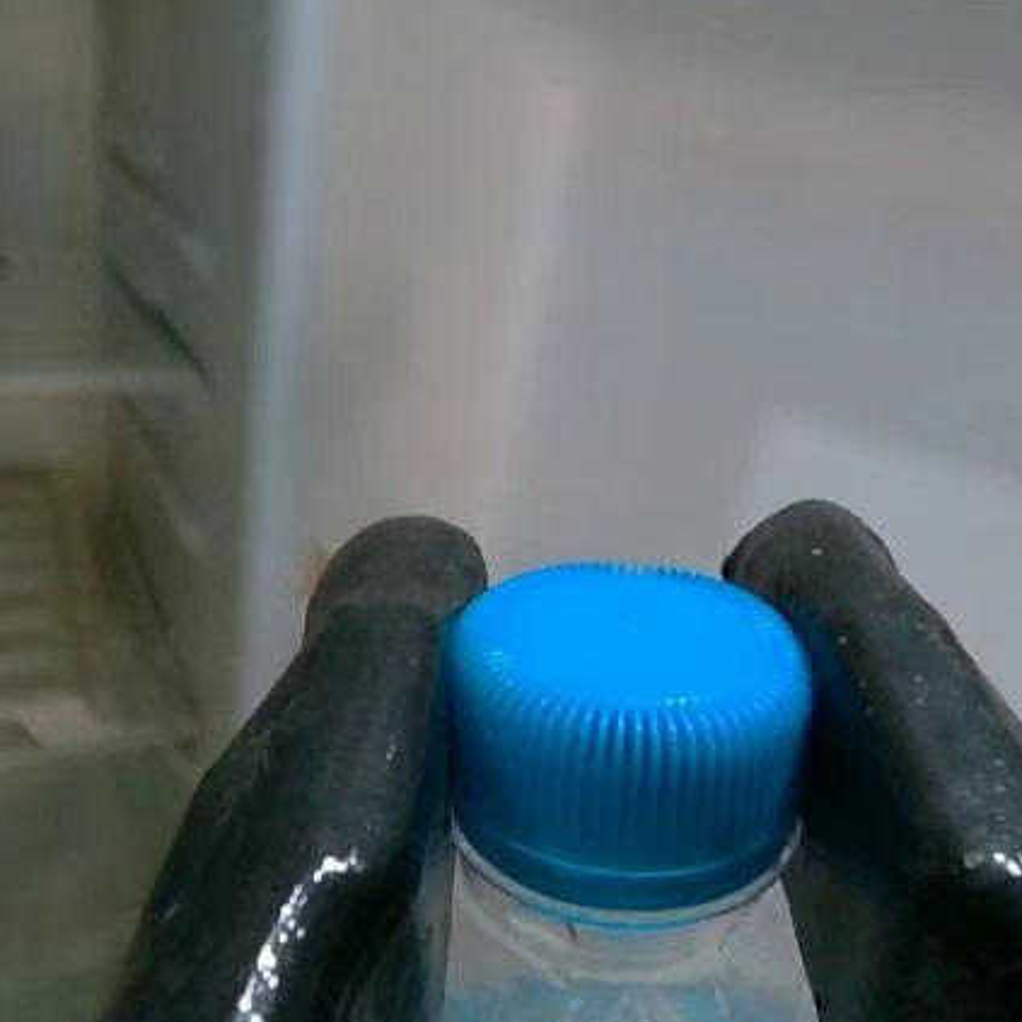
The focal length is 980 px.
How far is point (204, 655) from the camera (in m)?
0.457
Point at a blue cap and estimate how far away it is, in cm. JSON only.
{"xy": [629, 699], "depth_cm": 6.6}
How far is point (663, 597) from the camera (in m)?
0.077
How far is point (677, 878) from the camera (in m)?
0.069
